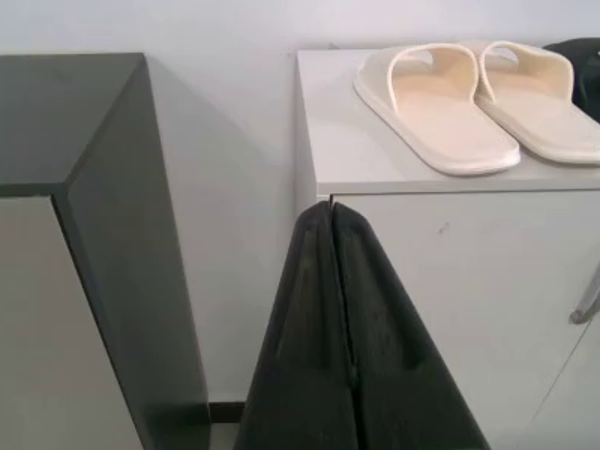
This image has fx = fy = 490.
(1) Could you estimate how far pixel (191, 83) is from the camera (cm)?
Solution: Estimated at 53 cm.
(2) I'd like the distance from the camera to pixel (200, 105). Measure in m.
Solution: That's 0.54 m.
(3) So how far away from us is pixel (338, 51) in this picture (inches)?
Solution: 20 in or so.
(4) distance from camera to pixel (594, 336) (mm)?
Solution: 433 mm, roughly.
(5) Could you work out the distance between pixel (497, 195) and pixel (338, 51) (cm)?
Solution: Roughly 26 cm in a straight line.
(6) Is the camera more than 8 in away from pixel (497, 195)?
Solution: Yes.
